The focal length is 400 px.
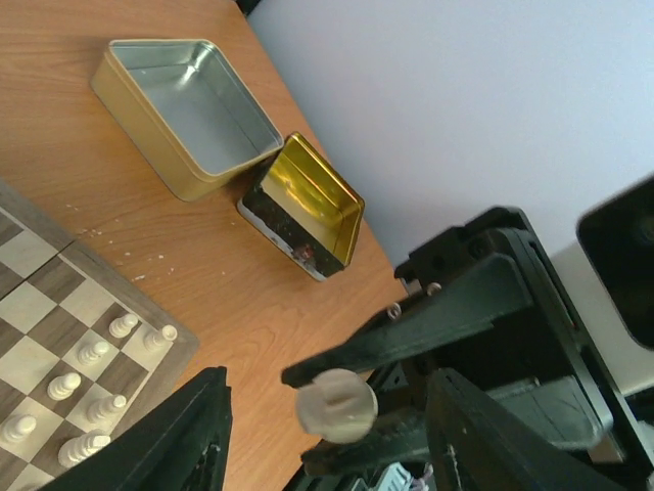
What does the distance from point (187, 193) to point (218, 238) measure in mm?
64

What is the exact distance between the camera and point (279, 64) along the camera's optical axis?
84.3 cm

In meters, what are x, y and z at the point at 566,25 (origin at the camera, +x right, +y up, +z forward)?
(0.361, 0.329, 0.587)

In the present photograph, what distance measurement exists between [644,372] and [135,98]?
47.1cm

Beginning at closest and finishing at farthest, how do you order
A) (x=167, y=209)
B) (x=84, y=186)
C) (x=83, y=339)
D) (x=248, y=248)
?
1. (x=83, y=339)
2. (x=84, y=186)
3. (x=167, y=209)
4. (x=248, y=248)

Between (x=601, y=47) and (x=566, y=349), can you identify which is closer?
(x=566, y=349)

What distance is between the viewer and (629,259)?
0.110 meters

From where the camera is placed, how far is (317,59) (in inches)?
31.37

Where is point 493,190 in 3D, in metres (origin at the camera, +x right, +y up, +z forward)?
(0.297, 0.098, 0.698)

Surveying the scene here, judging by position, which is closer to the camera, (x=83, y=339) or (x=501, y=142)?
(x=83, y=339)

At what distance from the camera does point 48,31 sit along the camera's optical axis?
1.443ft

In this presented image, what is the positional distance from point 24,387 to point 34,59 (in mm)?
337

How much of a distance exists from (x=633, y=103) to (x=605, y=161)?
0.085 metres

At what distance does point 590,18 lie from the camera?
572 millimetres

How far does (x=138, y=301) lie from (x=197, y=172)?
0.156m

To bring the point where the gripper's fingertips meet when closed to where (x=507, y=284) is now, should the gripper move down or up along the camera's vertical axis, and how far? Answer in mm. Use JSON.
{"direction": "up", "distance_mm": 23}

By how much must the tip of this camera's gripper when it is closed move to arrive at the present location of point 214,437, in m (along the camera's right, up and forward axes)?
(-0.025, -0.006, -0.009)

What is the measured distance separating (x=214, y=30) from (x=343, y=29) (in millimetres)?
242

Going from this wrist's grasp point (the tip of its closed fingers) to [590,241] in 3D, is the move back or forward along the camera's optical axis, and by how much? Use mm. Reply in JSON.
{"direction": "forward", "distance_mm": 22}

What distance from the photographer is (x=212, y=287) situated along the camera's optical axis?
44.9cm

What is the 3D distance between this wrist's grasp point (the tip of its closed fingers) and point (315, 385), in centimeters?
1.3

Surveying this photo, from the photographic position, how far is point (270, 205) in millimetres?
510

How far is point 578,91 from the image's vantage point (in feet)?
1.972

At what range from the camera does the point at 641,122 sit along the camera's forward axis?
0.575 m

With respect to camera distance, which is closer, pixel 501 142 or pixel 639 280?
pixel 639 280

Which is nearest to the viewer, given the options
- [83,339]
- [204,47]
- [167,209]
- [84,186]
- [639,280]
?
[639,280]

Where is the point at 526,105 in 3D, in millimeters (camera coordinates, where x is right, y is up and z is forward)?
(328, 227, 640)
